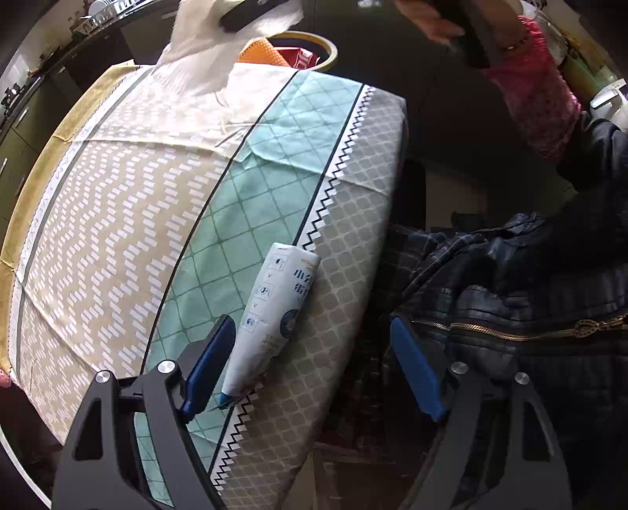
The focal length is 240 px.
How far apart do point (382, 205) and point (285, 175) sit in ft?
0.28

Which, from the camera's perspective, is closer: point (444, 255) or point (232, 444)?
point (232, 444)

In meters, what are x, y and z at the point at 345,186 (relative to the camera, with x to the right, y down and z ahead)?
(0.028, -0.059, 0.194)

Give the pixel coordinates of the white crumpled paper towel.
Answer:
(219, 47)

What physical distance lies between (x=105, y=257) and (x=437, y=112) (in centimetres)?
99.6

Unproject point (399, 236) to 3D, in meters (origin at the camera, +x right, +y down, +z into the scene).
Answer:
(0.134, -0.031, 0.352)

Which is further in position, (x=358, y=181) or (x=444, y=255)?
(x=444, y=255)

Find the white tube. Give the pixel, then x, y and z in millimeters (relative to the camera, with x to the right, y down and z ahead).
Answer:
[271, 310], at (-25, 32, 144)

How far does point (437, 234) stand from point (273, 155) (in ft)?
0.93

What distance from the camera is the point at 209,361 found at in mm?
82

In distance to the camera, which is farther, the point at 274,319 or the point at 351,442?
the point at 351,442

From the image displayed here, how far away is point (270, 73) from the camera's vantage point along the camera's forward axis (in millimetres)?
236

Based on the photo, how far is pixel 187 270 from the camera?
6.75 inches

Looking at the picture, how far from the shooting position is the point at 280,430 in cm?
14.3

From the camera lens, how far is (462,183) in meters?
1.02

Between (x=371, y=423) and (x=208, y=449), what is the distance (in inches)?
8.67

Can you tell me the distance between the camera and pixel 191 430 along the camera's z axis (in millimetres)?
138

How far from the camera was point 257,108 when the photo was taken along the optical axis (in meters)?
0.22

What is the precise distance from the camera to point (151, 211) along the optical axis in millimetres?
183
